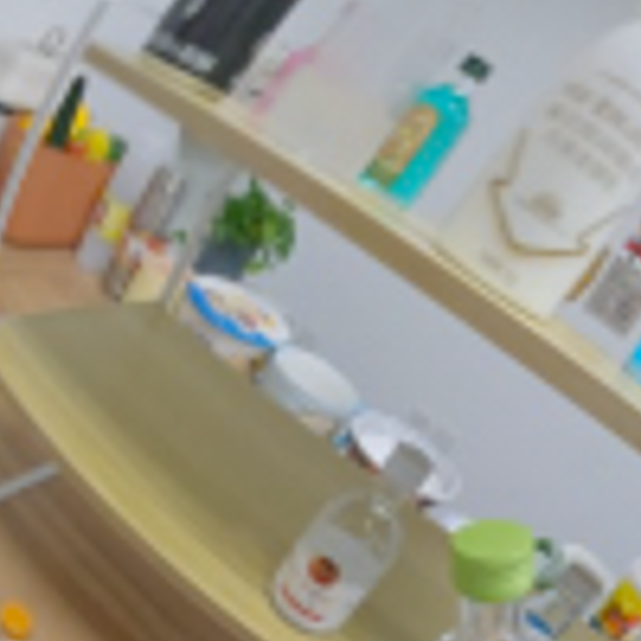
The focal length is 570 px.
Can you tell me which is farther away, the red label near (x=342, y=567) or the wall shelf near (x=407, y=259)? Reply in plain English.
That's the red label.
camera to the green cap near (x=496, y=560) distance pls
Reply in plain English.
Its depth is about 8.6 centimetres.
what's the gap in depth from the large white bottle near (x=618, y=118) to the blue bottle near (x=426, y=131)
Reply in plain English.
Close to 14.2 centimetres.
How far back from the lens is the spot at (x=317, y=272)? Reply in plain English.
I'd say 218.1 centimetres.
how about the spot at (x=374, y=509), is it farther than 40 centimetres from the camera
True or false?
false
